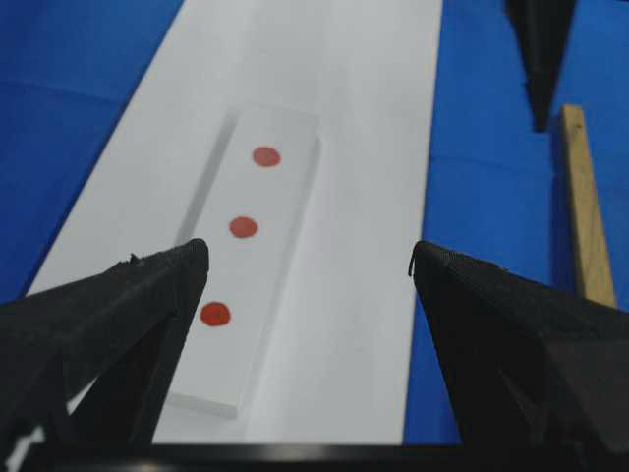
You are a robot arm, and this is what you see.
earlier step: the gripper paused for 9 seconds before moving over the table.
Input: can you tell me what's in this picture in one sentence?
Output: two dark gripper fingers reach over a white strip on a blue surface, where a pale rectangular block with three red dots is lying, with a thin wooden stick off to the right.
Input: How far is the point near [586, 206] from me, looking through this camera?
Output: About 437 millimeters
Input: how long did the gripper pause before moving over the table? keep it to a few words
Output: 9 seconds
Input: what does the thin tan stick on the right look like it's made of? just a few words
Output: it looks like wood
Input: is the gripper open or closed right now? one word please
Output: open
Input: What is the direct line distance between the spot at [95, 285] and the point near [586, 206]?
Output: About 396 millimeters
